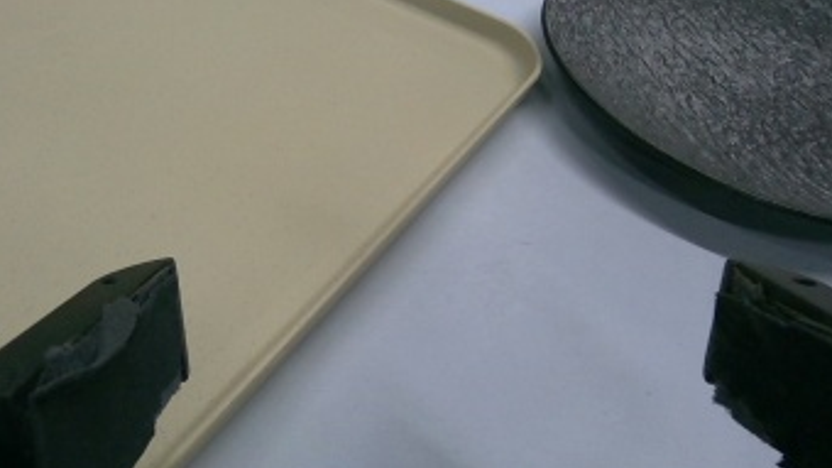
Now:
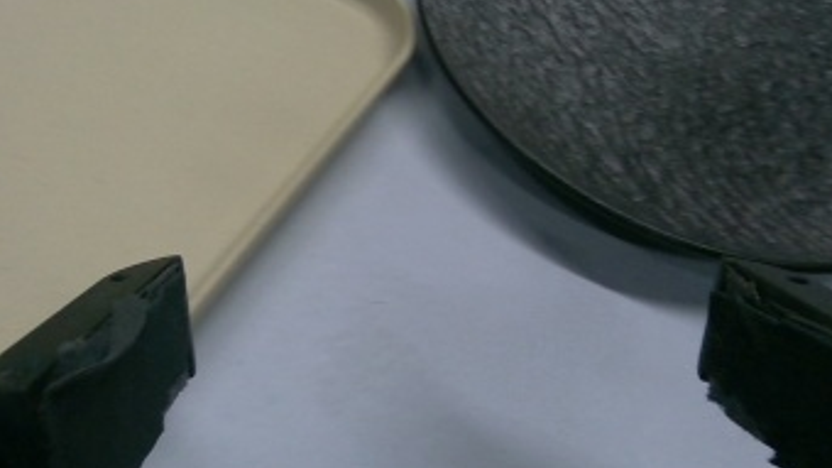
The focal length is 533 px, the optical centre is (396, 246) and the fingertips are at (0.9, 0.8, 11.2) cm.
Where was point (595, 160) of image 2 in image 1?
[693, 152]
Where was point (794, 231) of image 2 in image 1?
out of view
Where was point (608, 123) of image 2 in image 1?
[700, 131]
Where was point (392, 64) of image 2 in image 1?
[525, 82]
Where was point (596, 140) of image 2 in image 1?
[691, 140]
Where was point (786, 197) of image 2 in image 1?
out of view
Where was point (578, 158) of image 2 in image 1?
[679, 148]
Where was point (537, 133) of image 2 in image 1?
[644, 131]
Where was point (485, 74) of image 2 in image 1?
[601, 90]
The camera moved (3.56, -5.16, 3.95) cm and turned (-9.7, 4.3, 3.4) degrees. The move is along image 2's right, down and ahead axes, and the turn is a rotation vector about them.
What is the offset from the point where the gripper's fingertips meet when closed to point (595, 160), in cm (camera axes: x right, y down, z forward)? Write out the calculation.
Same point in image 1: (693, 152)
Lens distortion: small
Corrected for the turn = (693, 152) rotated by (9.7, -4.3, -3.4) degrees = (646, 44)
Parallax in y = 44 - 160 = -116 px
Pixels from centre = 44 - 246 = -202 px
Depth = (focal length * move down - pixels from centre * move ahead) / parallax = (533 * (-5.16) - (-202) * 3.95) / (-116) = (-2750.28 - (-797.9)) / (-116) = -1952.38 / (-116) = 16.8 cm
Right of the camera = (x - centre x) * depth / focal length = (595 - 396) * 16.8 / 533 = 6.3 cm
Down from the camera = (y - centre y) * depth / focal length = (160 - 246) * 16.8 / 533 = -2.7 cm
From the fingertips = (right, down, depth) - fingertips = (6.3, -2.7, 16.8) - (0.9, 0.8, 11.2) = (5.4, -3.5, 5.6) cm
Between the fingers? no
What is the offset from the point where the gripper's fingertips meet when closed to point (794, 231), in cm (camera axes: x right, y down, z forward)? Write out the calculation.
Same point in image 1: out of view, so can't triangulate
Depth ≈ 16.1 cm
Right of the camera = (x - centre x) * depth / focal length = (794 - 396) * 16.1 / 533 = 12.0 cm
Down from the camera = (y - centre y) * depth / focal length = (231 - 246) * 16.1 / 533 = -0.5 cm
From the fingertips = (right, down, depth) - fingertips = (12.0, -0.5, 16.1) - (0.9, 0.8, 11.2) = (11.1, -1.3, 4.9) cm
Between the fingers? no
